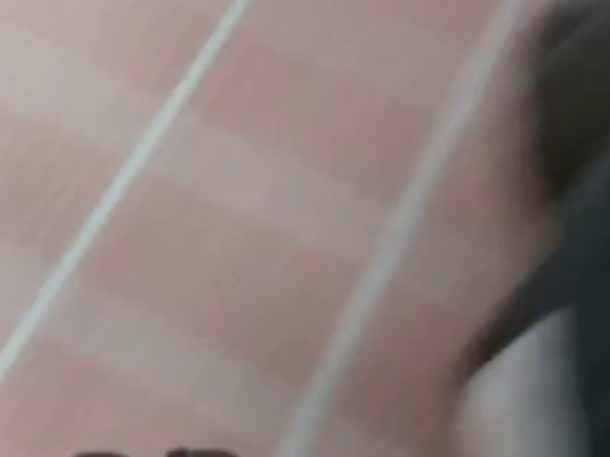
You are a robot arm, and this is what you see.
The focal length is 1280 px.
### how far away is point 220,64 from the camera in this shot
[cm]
21.5 cm.

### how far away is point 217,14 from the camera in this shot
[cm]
22.1 cm.

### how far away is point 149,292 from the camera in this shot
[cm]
18.8 cm.

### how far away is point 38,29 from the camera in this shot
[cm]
21.2 cm.

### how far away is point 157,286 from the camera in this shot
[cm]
18.9 cm.

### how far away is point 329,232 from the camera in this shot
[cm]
20.1 cm.

